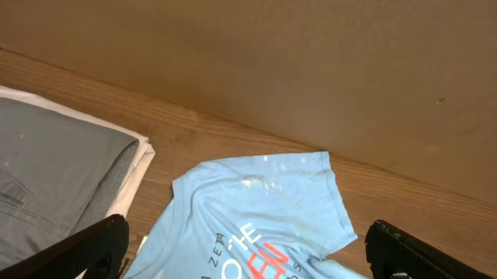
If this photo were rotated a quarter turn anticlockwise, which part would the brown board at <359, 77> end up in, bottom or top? Top
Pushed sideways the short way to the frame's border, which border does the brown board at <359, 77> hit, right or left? Right
